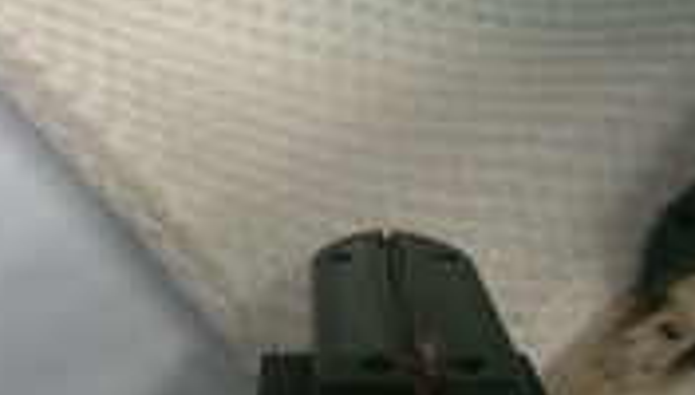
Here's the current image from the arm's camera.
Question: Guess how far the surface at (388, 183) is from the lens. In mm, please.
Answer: 132

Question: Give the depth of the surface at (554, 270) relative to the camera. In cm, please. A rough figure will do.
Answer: 13

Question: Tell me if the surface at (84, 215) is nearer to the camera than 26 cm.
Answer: Yes.

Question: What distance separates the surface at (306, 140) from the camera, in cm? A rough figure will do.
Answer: 13

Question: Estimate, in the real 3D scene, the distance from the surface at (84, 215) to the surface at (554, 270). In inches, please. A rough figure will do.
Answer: 3

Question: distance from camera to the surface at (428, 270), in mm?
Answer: 92

